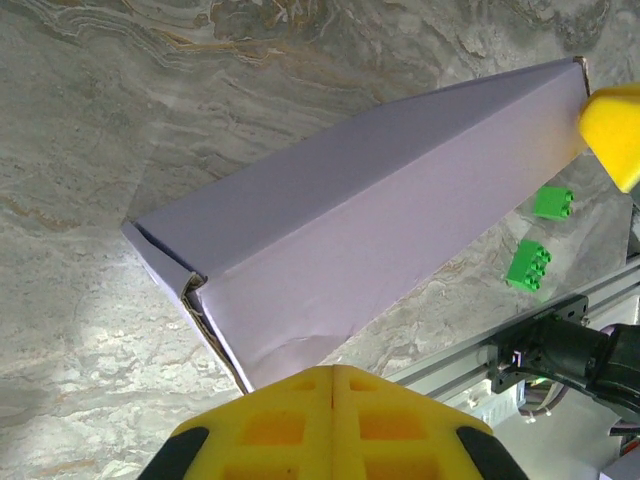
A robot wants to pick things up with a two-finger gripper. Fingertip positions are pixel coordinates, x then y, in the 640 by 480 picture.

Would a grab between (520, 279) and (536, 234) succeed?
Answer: No

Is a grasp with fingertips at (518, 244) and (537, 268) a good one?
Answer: Yes

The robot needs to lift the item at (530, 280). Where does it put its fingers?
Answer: [[512, 295], [536, 237]]

